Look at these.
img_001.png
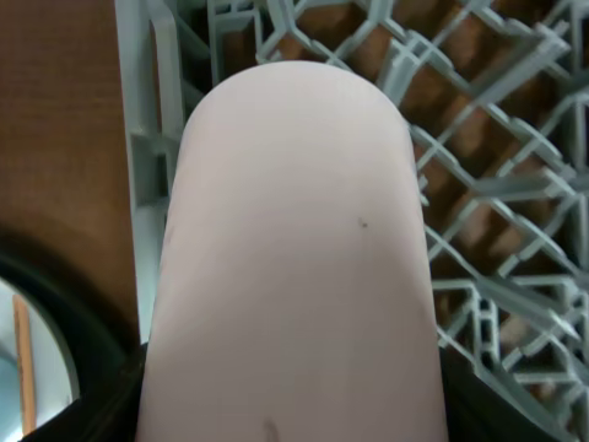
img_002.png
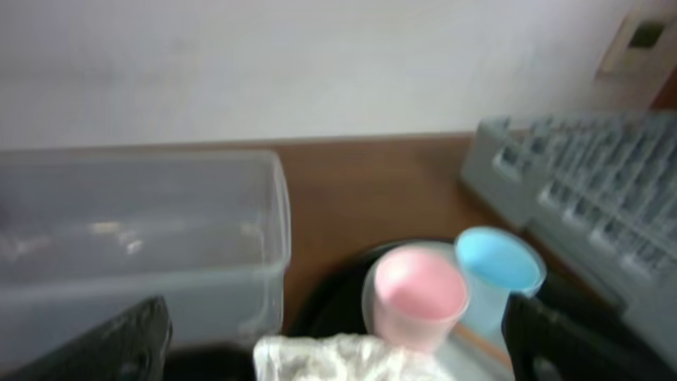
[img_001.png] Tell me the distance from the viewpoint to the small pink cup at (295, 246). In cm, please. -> Around 6.8 centimeters
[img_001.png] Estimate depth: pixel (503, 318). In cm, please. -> Around 22.8 centimeters
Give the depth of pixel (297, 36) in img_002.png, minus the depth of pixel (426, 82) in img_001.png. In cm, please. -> 33.0 centimeters
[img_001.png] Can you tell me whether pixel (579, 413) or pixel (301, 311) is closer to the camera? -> Pixel (301, 311)
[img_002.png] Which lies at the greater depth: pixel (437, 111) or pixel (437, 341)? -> Pixel (437, 111)
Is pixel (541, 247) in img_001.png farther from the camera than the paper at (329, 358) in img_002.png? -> No
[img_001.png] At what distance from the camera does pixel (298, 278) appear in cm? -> Around 6.6 centimeters
